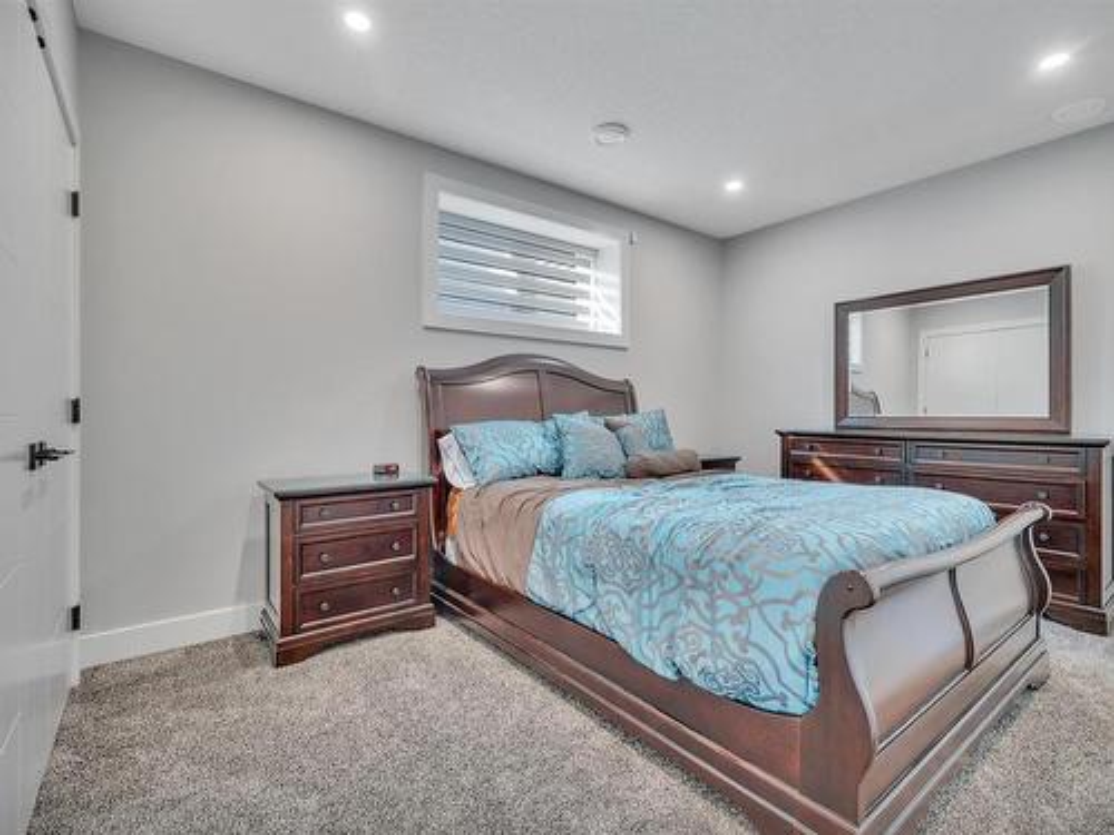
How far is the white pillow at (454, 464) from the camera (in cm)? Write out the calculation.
Edges: (441, 435), (466, 490)
Actual span: about 33.2 cm
Apparent span = sqrt((466 - 441)^2 + (490 - 435)^2) = 60 px
Focal length: about 560 px
Depth = focal length * actual span / apparent span = 560 * 33.2 / 60 = 309.9 cm
